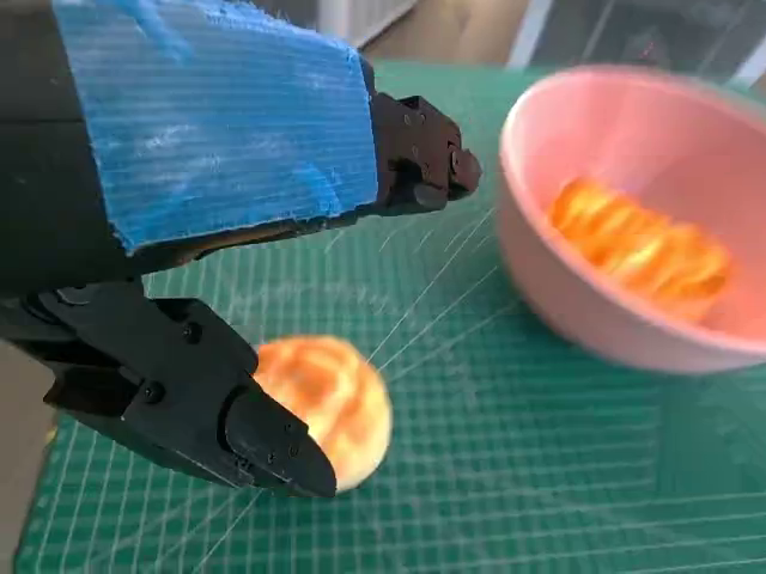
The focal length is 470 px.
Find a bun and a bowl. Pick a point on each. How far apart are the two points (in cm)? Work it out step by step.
Bun: pixel (340, 402), depth ≈ 20.8 cm
Bowl: pixel (564, 310), depth ≈ 23.0 cm
Difference across the image ≈ 11.5 cm
Depth difference = 23.0 - 20.8 = 2.2 cm
Total distance = √(difference across the image² + depth difference²) = √(11.5² + 2.2²) = 11.7 cm
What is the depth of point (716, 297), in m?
0.254
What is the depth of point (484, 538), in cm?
22.1
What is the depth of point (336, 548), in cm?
21.2
